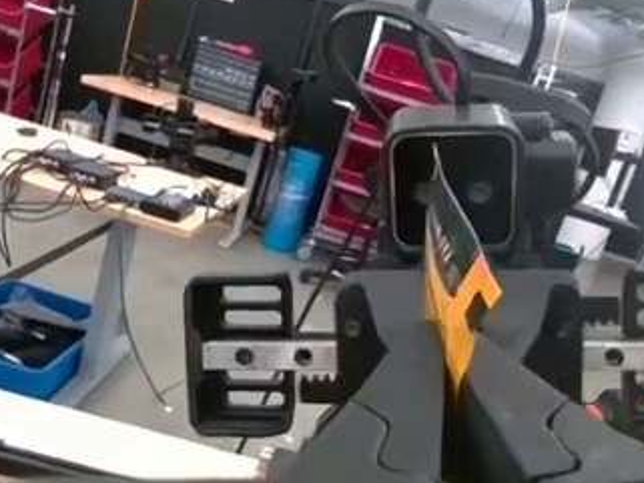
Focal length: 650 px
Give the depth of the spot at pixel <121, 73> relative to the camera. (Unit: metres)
4.616m.
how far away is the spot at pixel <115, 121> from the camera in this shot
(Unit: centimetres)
438.4cm.
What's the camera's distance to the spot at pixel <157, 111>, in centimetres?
425.9cm.
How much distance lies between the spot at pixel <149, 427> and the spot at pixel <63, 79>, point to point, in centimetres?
321.1cm.
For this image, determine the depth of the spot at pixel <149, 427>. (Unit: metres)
2.190m.
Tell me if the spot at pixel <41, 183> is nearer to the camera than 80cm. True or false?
False.
